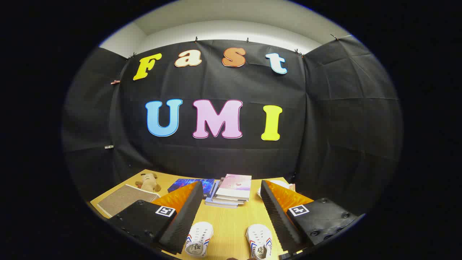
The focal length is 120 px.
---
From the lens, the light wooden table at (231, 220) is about 38.4 centimeters away.
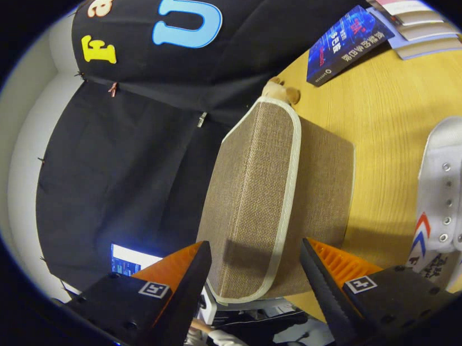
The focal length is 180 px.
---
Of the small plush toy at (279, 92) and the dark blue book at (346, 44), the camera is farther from the small plush toy.
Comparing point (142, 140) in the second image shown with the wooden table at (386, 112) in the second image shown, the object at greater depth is point (142, 140) in the second image shown.
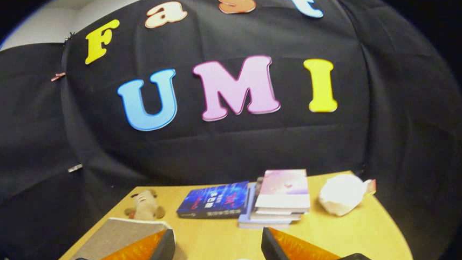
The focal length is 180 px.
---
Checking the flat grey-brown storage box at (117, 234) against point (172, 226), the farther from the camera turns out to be point (172, 226).
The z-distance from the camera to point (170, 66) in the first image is 76.1 centimeters.
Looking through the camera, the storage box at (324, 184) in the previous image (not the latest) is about 21.0 centimeters away.
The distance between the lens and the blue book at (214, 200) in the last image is 57.9 centimeters.
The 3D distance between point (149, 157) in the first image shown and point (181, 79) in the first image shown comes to 79.7 centimeters.
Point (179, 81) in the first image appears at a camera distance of 78.2 centimeters.
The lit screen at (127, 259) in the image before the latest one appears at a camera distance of 77.7 centimeters.
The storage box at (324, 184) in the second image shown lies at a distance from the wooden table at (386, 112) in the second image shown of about 17.5 centimeters.
